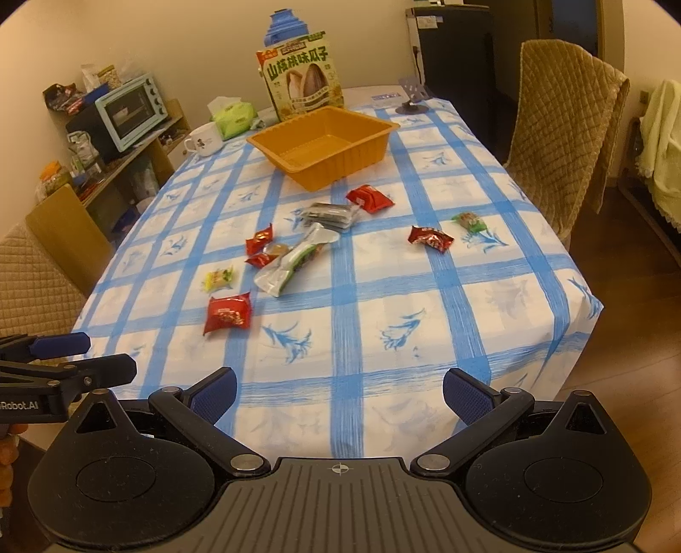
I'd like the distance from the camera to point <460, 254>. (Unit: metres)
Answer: 0.359
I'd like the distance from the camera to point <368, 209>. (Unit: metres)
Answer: 0.434
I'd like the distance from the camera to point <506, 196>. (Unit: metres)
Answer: 0.412
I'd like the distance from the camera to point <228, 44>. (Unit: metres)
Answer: 1.115
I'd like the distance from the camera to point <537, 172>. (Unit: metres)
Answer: 0.862
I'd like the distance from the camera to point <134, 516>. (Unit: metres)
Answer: 0.035
